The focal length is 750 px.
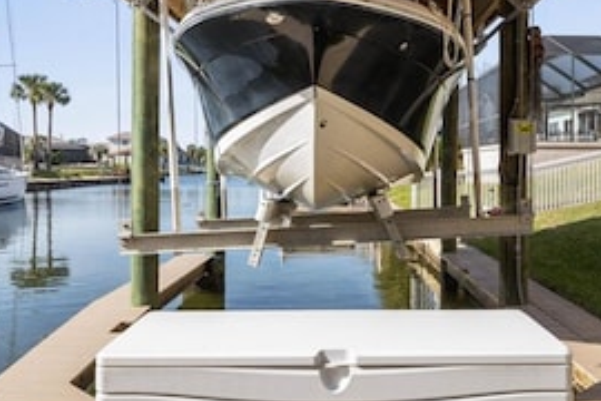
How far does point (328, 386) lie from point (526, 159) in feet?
15.1

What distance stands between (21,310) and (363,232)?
22.2 ft

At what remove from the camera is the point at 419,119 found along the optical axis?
5.56 m

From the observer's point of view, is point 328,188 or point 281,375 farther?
point 328,188

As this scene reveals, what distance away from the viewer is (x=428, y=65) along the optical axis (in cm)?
519

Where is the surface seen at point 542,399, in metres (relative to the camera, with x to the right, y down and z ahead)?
(0.70, 0.57, 2.19)

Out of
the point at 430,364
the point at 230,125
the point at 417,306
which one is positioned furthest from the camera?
the point at 417,306

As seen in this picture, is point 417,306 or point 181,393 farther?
point 417,306

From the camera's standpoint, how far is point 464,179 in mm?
17123

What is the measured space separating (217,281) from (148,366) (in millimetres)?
7699

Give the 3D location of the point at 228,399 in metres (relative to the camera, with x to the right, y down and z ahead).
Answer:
(-0.20, 0.57, 2.20)

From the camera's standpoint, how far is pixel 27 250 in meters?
17.3

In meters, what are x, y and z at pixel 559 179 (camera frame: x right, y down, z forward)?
(5.18, -0.43, 14.87)

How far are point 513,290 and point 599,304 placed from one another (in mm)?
735

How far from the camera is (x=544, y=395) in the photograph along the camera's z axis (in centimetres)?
219

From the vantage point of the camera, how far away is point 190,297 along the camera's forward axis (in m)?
9.25

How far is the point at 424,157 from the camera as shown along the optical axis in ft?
19.8

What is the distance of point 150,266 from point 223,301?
2.74 m

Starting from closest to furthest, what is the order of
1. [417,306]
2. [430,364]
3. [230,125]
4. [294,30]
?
[430,364] < [294,30] < [230,125] < [417,306]

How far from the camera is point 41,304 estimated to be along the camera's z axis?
10.6 metres

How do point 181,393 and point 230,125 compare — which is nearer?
point 181,393

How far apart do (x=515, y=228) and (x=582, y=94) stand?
19.3 metres

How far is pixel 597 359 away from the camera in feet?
15.5
